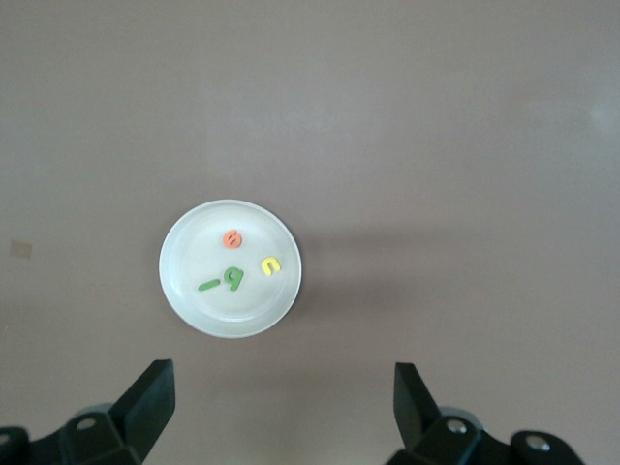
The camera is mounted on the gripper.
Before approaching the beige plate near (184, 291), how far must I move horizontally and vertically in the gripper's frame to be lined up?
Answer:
17.1 centimetres to the left, 6.7 centimetres down
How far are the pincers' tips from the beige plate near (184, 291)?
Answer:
41.8 centimetres
